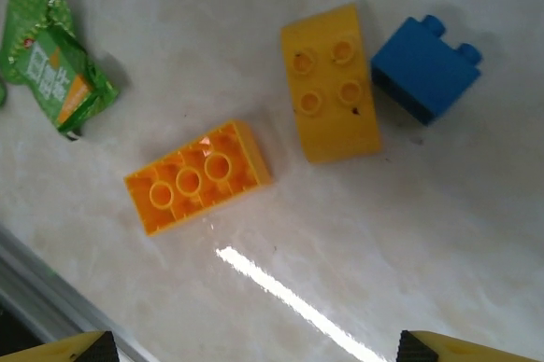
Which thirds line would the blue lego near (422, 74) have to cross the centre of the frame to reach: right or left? left
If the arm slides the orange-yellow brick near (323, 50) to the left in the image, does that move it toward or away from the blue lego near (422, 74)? away from
